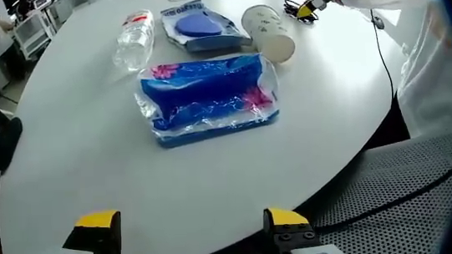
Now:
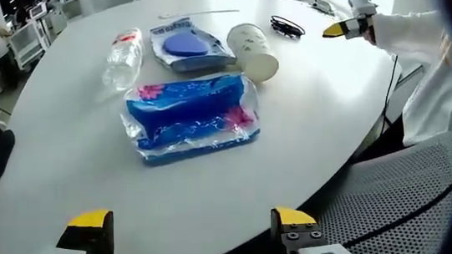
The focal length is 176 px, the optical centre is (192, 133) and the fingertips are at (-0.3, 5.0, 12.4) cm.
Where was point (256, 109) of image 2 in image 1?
[274, 91]
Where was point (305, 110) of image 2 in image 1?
[323, 93]
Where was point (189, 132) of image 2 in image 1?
[206, 112]
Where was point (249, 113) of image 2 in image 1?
[267, 94]
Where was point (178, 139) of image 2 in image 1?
[195, 120]
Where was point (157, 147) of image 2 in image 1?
[173, 127]
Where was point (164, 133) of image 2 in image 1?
[180, 113]
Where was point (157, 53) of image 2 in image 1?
[169, 33]
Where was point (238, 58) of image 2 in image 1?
[254, 38]
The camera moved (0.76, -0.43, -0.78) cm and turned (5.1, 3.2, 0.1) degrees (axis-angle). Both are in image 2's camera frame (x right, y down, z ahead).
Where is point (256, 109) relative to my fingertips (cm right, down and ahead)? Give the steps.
Same point in image 1: (274, 91)
Lens distortion: too large to triangulate
Estimated depth ≈ 19.0 cm
Right of the camera ≈ 7.2 cm
Down from the camera ≈ -2.7 cm
Offset = (right, down, depth) - fingertips = (7.2, -2.7, 19.0) - (-0.3, 5.0, 12.4) = (7.5, -7.7, 6.6) cm
Between the fingers? no
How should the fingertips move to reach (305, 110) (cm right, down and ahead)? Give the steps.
Same point in image 1: (323, 93)
Lens distortion: too large to triangulate
Estimated depth ≈ 20.9 cm
Right of the camera ≈ 15.7 cm
Down from the camera ≈ -3.3 cm
Offset = (right, down, depth) - fingertips = (15.7, -3.3, 20.9) - (-0.3, 5.0, 12.4) = (16.0, -8.3, 8.5) cm
Between the fingers? no
